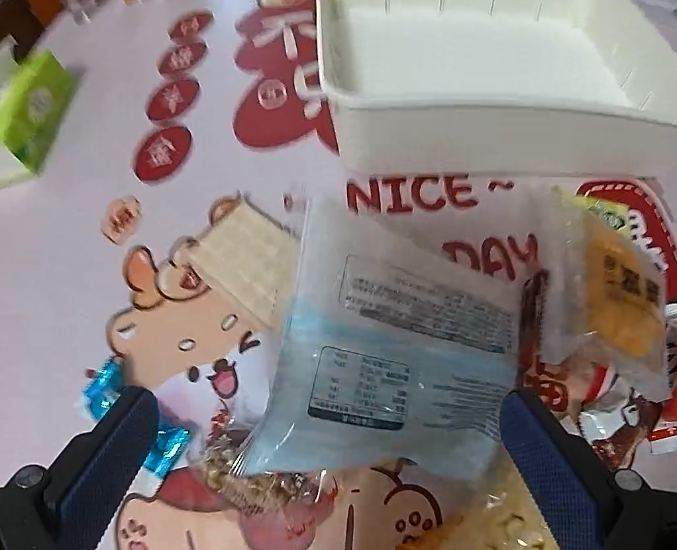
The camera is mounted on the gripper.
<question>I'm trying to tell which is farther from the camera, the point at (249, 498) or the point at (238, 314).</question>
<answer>The point at (238, 314).</answer>
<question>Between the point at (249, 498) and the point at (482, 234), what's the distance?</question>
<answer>21.8 cm.</answer>
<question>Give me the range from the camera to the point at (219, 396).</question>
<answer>23.4 cm.</answer>
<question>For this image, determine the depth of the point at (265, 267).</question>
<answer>24.9 cm.</answer>
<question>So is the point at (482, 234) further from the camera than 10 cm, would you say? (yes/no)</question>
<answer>Yes.</answer>
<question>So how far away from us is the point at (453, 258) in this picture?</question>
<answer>26.0 cm.</answer>
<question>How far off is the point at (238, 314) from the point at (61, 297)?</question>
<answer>15.3 cm.</answer>
